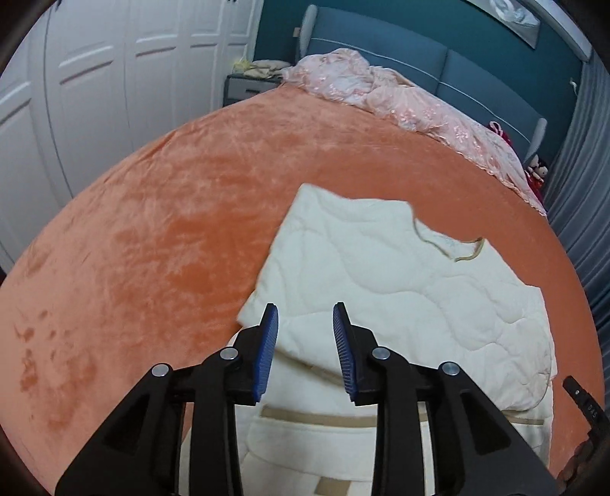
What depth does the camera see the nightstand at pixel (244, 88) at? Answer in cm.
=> 132.4 cm
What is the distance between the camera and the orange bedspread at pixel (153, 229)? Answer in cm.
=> 26.2 cm
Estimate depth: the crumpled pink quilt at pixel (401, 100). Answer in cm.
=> 93.3 cm
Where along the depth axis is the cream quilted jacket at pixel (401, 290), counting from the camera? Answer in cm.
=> 25.4 cm
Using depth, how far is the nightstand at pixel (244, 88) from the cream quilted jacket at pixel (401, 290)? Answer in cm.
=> 166.6 cm
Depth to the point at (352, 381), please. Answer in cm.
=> 6.9 cm
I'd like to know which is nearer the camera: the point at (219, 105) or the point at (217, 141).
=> the point at (217, 141)
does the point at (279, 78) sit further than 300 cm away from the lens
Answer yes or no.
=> no
